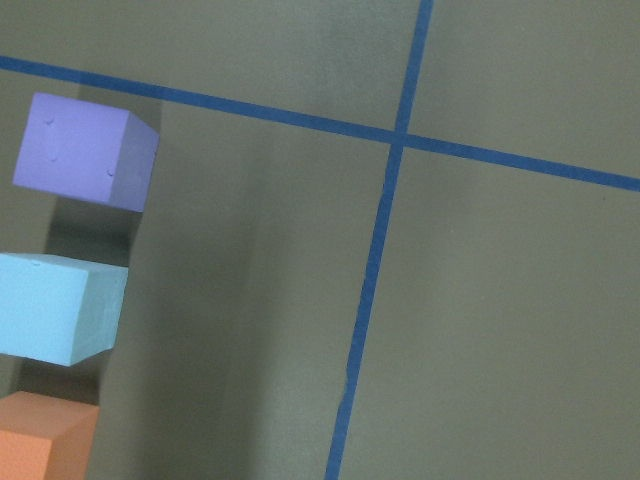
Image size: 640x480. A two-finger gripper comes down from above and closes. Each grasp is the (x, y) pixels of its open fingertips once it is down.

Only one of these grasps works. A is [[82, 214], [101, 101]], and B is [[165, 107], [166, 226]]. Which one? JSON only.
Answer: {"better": "A", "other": "slips"}

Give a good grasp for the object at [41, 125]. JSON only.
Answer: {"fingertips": [[91, 217], [96, 101]]}

